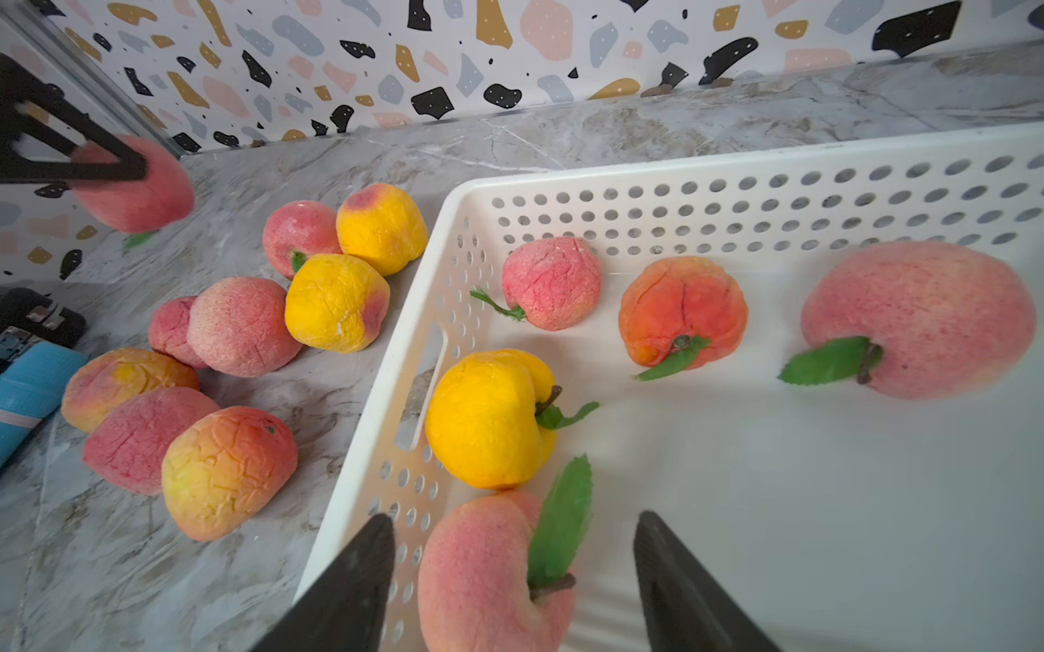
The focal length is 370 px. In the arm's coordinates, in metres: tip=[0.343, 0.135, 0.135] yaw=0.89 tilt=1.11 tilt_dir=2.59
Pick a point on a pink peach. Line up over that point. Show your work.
Pink peach: at (485, 577)
Spot straight below the gripper: (556, 559)
Offset right in the picture ≈ -0.025 m
Offset up in the picture ≈ -0.005 m
Picture right, in the arm's axes = (cos(yaw), sin(yaw)) = (cos(0.89), sin(0.89)) = (0.629, 0.777)
Picture up, in the arm's axes = (-sin(yaw), cos(yaw)) = (-0.777, 0.629)
Move = offset right × picture right + offset up × picture up = -0.025 × (0.629, 0.777) + (-0.005) × (-0.777, 0.629) = (-0.012, -0.023) m
Target = tip + move = (0.343, 0.135) + (-0.012, -0.023) = (0.331, 0.112) m
Distance to move = √((-0.012)² + (-0.023)²) = 0.026 m
Already lined up (within 0.02 m)? 0.026 ≥ 0.02, so no
